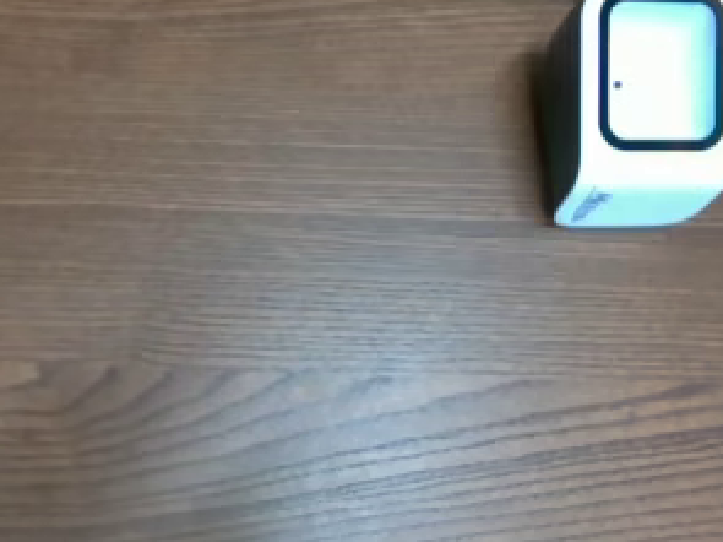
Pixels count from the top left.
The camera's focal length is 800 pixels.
[request] What's the as-the-crow-flies distance from the spot at (x=283, y=94) to the spot at (x=454, y=199) (centimeters)? Round it.
[reply] approx. 12 centimeters
[request] Range to the spot at (x=574, y=523) (centimeters)? Round it.
[reply] approx. 44 centimeters
[request] How far is the spot at (x=675, y=369) located from the spot at (x=574, y=523) (centimeters)? Round it.
[reply] approx. 11 centimeters
[request] I want to know how far the spot at (x=283, y=94) is from the camera. Measure in centimeters. Round it.
[reply] approx. 47 centimeters
[request] From the camera, how far is the spot at (x=417, y=82) (centimeters)? Round it.
[reply] approx. 49 centimeters
[request] Tell me the distance from the viewpoint to the spot at (x=194, y=163). Measure in centimeters. Round it.
[reply] approx. 45 centimeters
[request] Give the depth of the spot at (x=714, y=18) relative to the camera. Measure in centimeters. Round it.
[reply] approx. 43 centimeters
